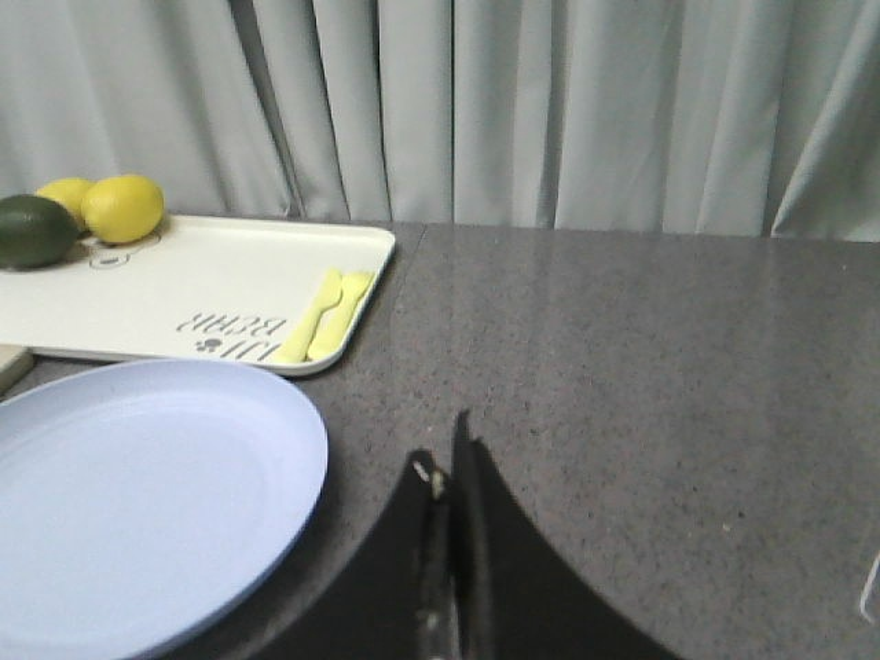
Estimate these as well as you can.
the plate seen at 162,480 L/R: Left.
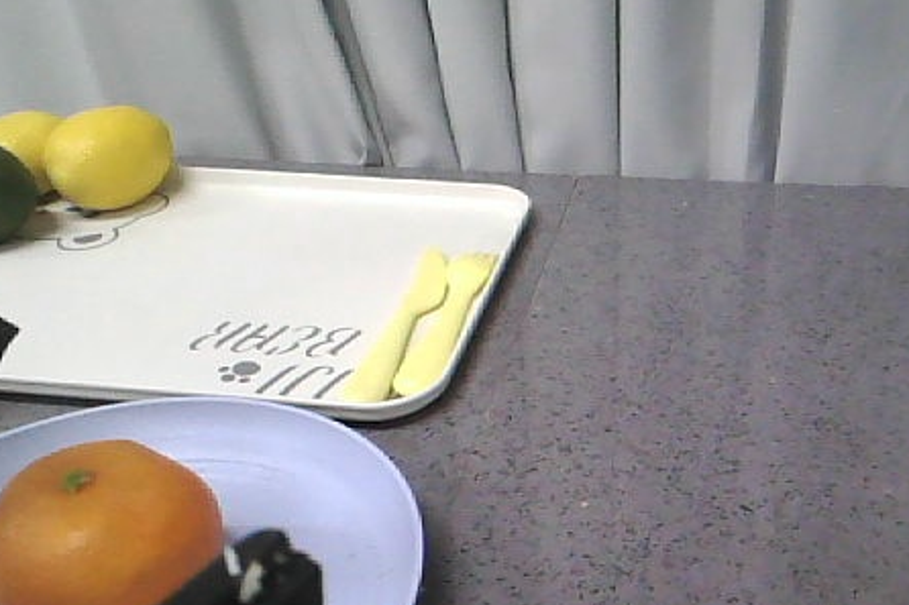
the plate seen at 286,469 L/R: Left.
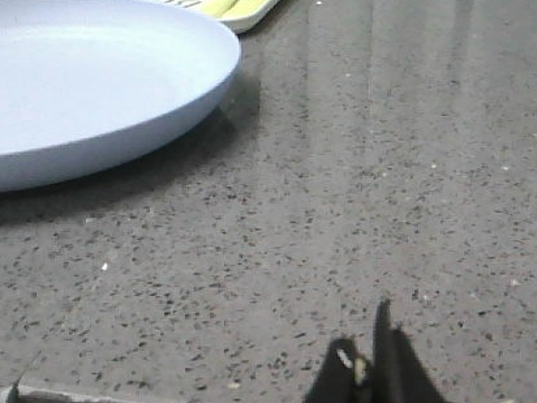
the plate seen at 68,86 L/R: Left.
